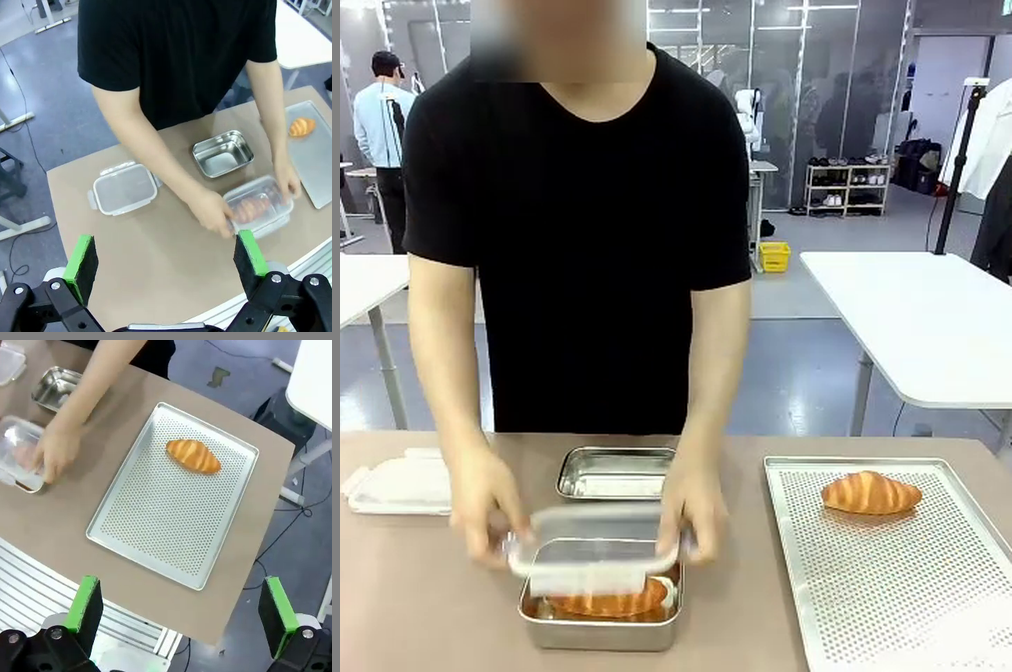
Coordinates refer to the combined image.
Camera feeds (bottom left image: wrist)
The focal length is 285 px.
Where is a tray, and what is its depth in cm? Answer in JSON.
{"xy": [157, 513], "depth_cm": 68.4}
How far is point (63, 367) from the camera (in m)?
0.737
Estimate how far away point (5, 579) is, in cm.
72.3
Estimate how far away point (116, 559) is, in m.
0.650
